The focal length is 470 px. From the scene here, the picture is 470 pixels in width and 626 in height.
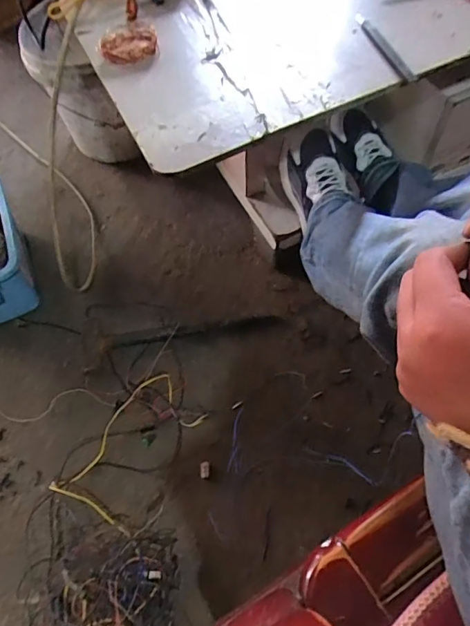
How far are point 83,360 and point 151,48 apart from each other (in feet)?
1.688

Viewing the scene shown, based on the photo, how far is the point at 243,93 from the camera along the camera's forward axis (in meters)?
0.525

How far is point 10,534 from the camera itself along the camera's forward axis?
744mm

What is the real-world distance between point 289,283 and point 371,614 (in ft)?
1.984

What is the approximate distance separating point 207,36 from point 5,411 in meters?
0.674

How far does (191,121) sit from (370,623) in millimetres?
519

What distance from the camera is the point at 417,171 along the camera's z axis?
0.780m

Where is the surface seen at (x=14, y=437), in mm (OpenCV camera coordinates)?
(-377, 212, 807)

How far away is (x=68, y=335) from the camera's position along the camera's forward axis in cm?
88.3

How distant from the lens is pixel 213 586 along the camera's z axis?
2.298 feet

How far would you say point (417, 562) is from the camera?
44.1 centimetres

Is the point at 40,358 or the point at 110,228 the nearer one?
the point at 40,358

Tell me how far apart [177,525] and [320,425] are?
0.913 ft

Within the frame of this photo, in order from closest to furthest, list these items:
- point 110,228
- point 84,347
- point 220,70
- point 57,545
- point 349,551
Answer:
point 349,551, point 220,70, point 57,545, point 84,347, point 110,228

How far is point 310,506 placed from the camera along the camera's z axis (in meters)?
0.745

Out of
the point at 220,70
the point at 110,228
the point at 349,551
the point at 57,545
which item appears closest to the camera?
the point at 349,551

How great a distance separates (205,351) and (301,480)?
272 millimetres

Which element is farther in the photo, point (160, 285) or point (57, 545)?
point (160, 285)

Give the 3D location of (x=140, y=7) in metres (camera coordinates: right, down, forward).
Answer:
(-0.116, -0.377, 0.582)

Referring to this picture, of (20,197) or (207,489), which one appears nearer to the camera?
(207,489)

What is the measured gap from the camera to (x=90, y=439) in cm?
79.6

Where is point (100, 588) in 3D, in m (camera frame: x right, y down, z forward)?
(-0.182, 0.372, 0.638)

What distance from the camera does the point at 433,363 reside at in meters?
0.231
